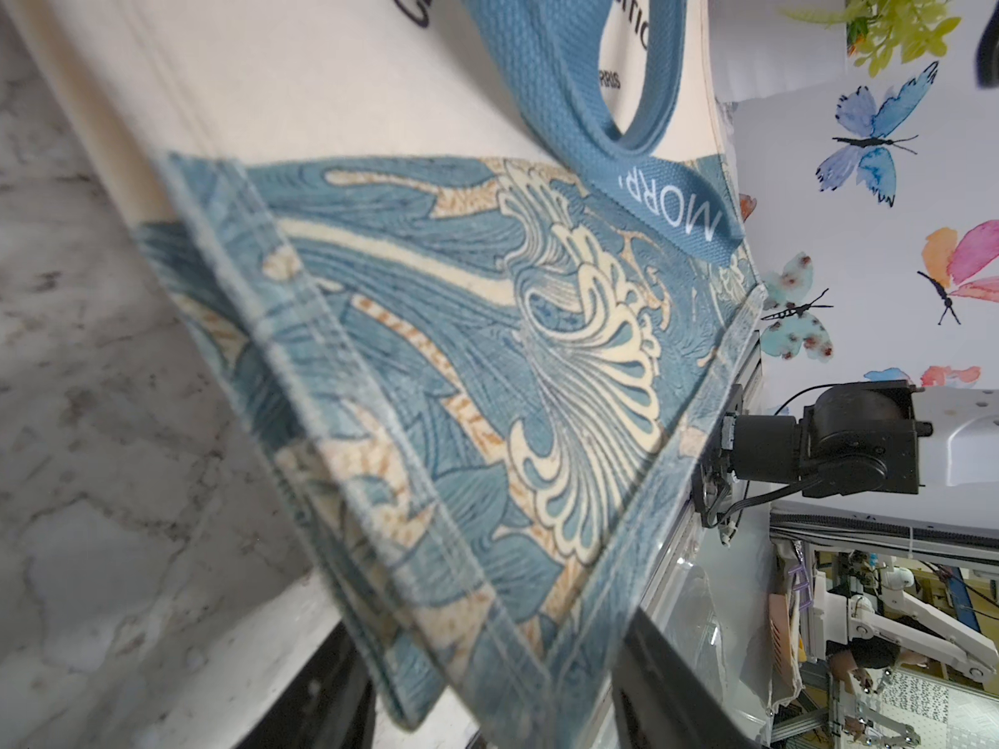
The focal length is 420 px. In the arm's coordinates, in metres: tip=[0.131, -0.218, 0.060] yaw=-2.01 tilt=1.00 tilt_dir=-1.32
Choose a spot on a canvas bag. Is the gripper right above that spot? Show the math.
Canvas bag: pixel (442, 313)
Where the gripper would land: (492, 619)
Offset right in the image ≈ -0.024 m
Offset up in the image ≈ 0.061 m
Image right, in the arm's axes = (cos(yaw), sin(yaw)) = (cos(-2.01), sin(-2.01)) = (-0.425, -0.905)
Image up, in the arm's axes = (-sin(yaw), cos(yaw)) = (0.905, -0.425)
Move = offset right × image right + offset up × image up = -0.024 × (-0.425, -0.905) + 0.061 × (0.905, -0.425) = (0.065, -0.004) m
Goal = tip + move = (0.131, -0.218) + (0.065, -0.004) = (0.196, -0.222) m
Distance to move = √(0.065² + (-0.004)²) = 0.065 m
Lined up (within 0.02 m)? 0.065 ≥ 0.02, so no
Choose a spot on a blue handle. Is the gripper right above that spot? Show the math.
Blue handle: pixel (542, 37)
Where the gripper would land: (492, 619)
Offset right in the image ≈ 0.000 m
Offset up in the image ≈ 0.125 m
Image right, in the arm's axes = (cos(yaw), sin(yaw)) = (cos(-2.01), sin(-2.01)) = (-0.425, -0.905)
Image up, in the arm's axes = (-sin(yaw), cos(yaw)) = (0.905, -0.425)
Move = offset right × image right + offset up × image up = 0.000 × (-0.425, -0.905) + 0.125 × (0.905, -0.425) = (0.113, -0.053) m
Goal = tip + move = (0.131, -0.218) + (0.113, -0.053) = (0.244, -0.271) m
Distance to move = √(0.113² + (-0.053)²) = 0.125 m
Lined up (within 0.02 m)? 0.125 ≥ 0.02, so no
